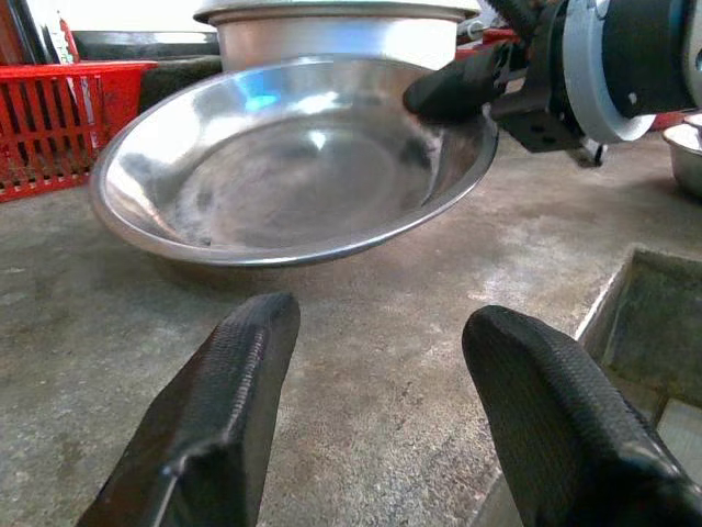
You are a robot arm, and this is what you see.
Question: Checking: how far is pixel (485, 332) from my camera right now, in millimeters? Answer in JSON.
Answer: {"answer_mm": 100}

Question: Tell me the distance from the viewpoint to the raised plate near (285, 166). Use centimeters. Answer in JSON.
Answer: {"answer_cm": 25.6}

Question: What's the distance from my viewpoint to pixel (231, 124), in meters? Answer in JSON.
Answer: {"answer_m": 0.275}

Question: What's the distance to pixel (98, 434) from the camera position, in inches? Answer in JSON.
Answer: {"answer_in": 4.8}

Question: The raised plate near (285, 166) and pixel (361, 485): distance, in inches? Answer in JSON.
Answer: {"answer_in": 7.5}

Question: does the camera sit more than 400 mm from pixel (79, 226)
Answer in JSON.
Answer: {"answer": false}

